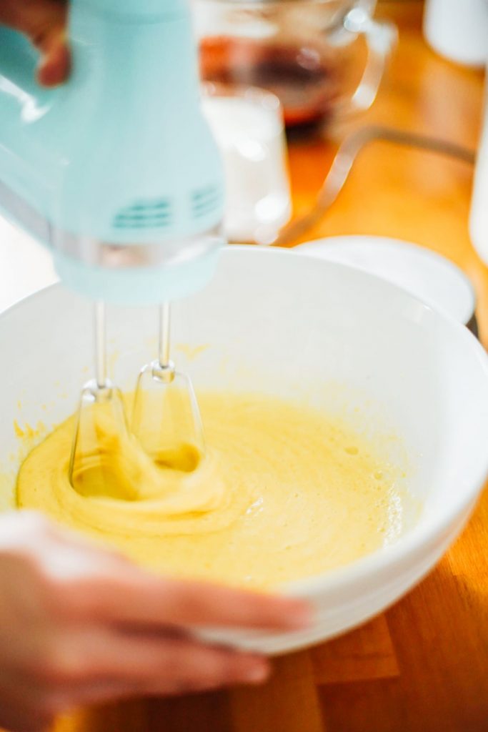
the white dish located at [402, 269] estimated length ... 119mm
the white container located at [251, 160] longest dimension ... 114mm
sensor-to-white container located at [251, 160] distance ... 983mm
